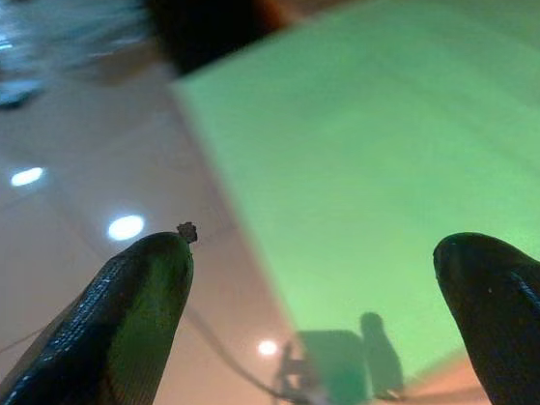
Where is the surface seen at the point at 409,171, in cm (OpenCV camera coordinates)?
(12.8, -2.8, 35.8)

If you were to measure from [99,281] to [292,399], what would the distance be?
2.630ft

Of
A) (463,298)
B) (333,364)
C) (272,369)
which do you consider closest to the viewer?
(463,298)

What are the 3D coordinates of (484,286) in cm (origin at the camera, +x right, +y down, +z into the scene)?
(4.3, 1.7, 7.7)

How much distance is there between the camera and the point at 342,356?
264 mm

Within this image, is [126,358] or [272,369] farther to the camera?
[272,369]

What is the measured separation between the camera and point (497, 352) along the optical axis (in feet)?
0.239

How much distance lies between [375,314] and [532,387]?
0.731 feet

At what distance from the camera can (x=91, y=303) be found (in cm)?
6.8

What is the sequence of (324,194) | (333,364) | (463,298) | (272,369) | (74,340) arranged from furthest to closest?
(272,369)
(324,194)
(333,364)
(463,298)
(74,340)

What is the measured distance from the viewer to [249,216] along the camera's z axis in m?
0.370

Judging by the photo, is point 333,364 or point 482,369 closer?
point 482,369

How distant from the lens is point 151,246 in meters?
0.086

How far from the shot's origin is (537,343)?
0.062m

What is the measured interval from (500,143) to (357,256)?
17.9 cm

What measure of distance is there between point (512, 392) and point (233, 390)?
818 mm

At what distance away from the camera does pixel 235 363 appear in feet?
2.693

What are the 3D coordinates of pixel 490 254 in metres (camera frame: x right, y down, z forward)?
(0.047, 0.011, 0.081)

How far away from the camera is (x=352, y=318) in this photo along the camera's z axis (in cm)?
28.0

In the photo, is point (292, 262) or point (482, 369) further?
point (292, 262)

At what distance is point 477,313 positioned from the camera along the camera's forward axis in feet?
0.262

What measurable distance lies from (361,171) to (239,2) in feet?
2.182

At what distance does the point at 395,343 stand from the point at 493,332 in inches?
8.03
